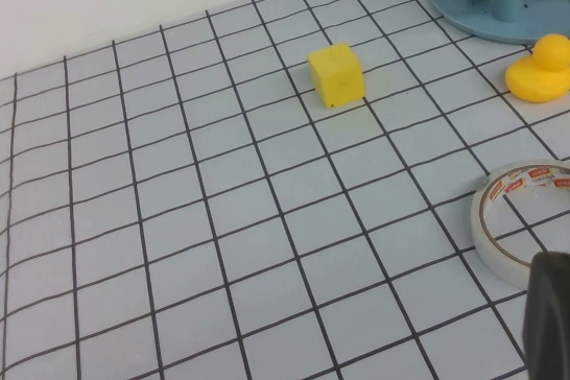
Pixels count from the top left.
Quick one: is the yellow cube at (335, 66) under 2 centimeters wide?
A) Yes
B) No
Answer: B
